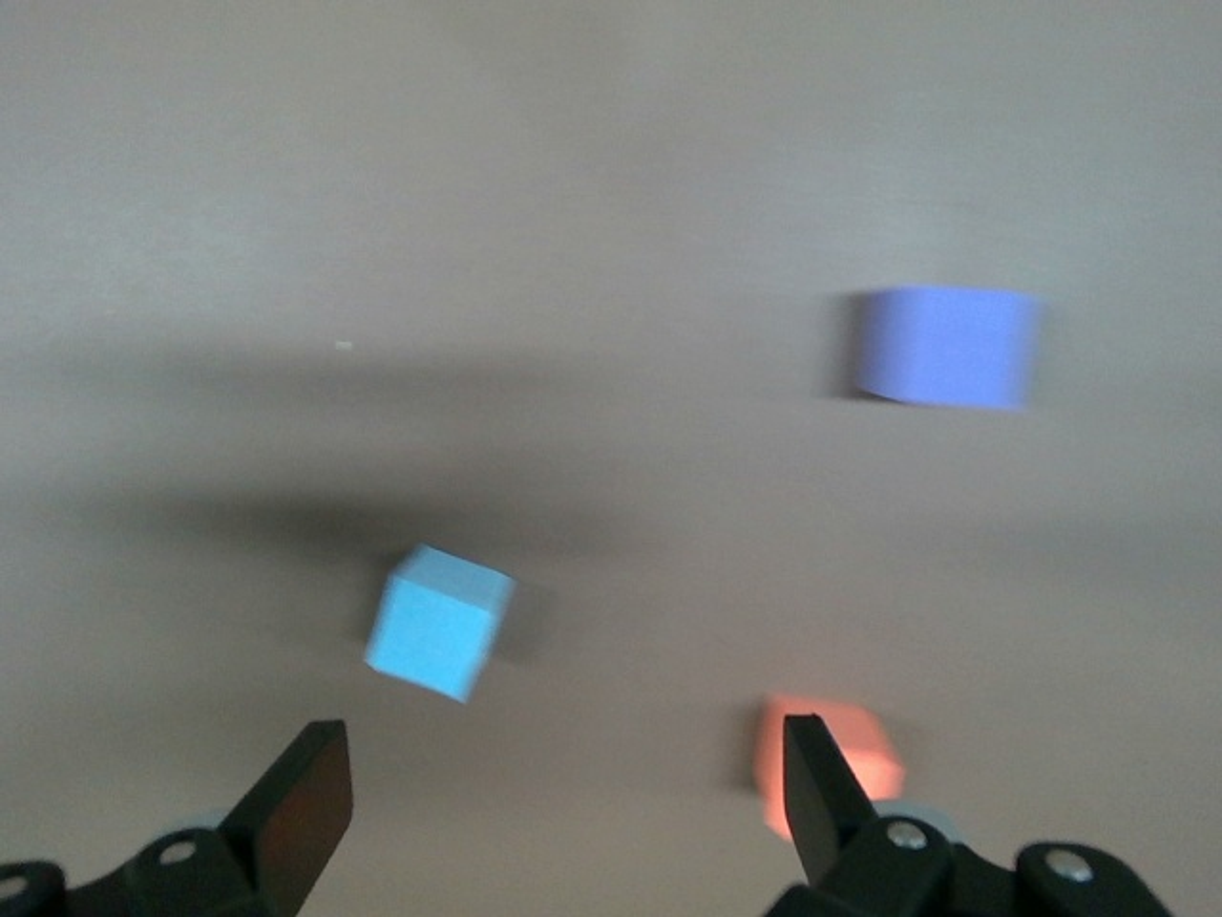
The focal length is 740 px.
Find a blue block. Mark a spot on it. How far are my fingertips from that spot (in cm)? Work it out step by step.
Where the fingertips would meet: pixel (567, 730), depth ≈ 16.4 cm
Blue block: pixel (442, 619), depth ≈ 41.4 cm
Forward = object depth − fingertip depth = 41.4 − 16.4 = 25.0 cm
Right of the fingertips ≈ -8.7 cm
Down from the fingertips ≈ 2.9 cm
Straight-line distance = √(forward² + right² + down²) = √(25.0² + (-8.7)² + 2.9²) = 26.6 cm
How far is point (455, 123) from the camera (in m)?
0.43
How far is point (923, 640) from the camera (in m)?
0.48
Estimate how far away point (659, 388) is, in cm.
45.2
